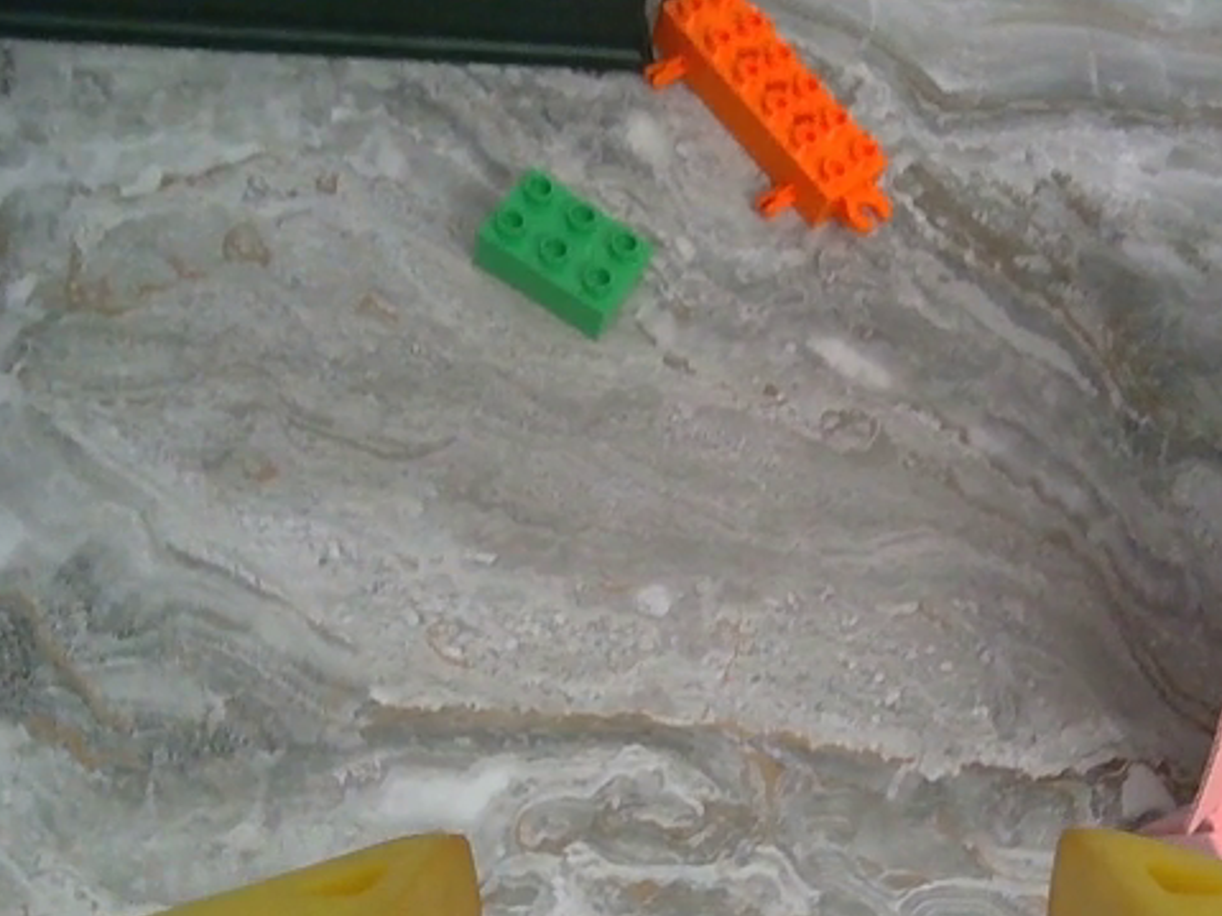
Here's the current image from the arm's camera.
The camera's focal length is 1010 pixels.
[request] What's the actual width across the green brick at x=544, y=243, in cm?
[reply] 4.8cm.
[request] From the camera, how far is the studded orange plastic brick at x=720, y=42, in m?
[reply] 0.361m.
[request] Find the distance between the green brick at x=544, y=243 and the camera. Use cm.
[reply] 31.5cm.
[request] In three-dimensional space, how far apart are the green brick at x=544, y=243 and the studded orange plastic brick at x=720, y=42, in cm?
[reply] 11.1cm.
